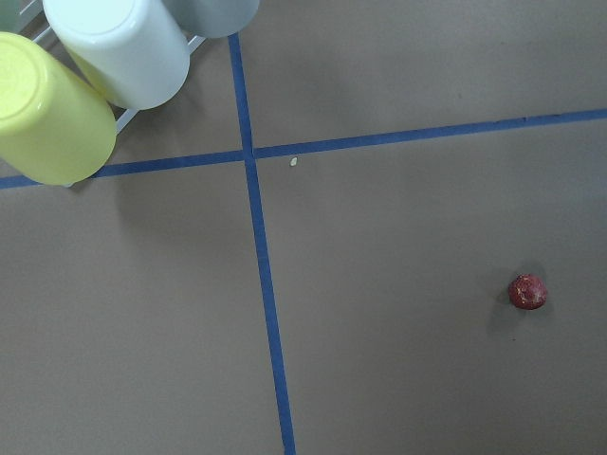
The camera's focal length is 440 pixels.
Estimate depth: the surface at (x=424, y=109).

approximately 16.4 inches

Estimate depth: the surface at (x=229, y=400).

approximately 14.6 inches

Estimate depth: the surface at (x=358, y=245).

approximately 15.6 inches

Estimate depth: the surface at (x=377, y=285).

approximately 15.5 inches

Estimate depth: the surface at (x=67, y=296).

approximately 14.5 inches

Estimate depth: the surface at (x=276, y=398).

approximately 14.7 inches

